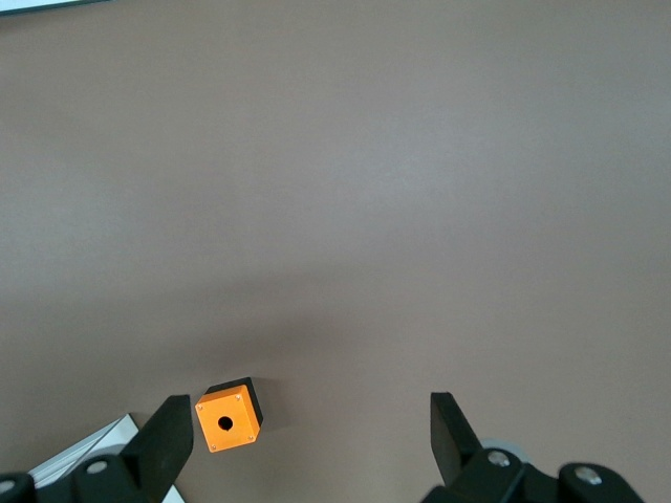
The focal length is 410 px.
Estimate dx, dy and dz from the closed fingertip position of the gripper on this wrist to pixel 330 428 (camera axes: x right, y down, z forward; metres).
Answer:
(-0.001, 0.224, 0.492)

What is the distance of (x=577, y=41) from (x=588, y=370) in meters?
0.500

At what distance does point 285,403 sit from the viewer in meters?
0.653

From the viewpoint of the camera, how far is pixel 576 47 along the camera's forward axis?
1.920ft

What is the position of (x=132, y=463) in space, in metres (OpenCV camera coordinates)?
(-0.058, 0.059, 0.113)

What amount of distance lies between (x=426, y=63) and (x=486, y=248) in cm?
29.1

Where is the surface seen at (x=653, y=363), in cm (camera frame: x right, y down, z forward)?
(49.8, 17.4, 63.4)

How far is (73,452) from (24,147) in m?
0.479

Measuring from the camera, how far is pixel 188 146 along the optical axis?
0.613 metres

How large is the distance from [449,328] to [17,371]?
0.701 m

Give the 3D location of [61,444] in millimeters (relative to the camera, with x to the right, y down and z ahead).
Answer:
(-459, 318, 667)

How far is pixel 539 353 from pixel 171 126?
2.196 ft

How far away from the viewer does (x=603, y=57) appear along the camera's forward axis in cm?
58.6

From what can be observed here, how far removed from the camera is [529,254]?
61.9cm

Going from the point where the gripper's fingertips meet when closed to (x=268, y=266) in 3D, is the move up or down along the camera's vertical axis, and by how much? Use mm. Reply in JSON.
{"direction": "up", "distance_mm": 39}

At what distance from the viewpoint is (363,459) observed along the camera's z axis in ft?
2.166

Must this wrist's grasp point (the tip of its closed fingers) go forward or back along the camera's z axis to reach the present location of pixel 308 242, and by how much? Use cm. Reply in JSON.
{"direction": "forward", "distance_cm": 46.1}

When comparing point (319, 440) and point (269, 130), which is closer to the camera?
point (269, 130)

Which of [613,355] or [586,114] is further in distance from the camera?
[613,355]

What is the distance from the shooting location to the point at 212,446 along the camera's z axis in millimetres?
598

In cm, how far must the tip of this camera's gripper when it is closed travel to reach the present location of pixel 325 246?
46.6

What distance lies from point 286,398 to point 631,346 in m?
0.552

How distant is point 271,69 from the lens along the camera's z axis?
1.961 ft

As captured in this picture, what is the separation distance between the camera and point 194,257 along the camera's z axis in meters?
0.631
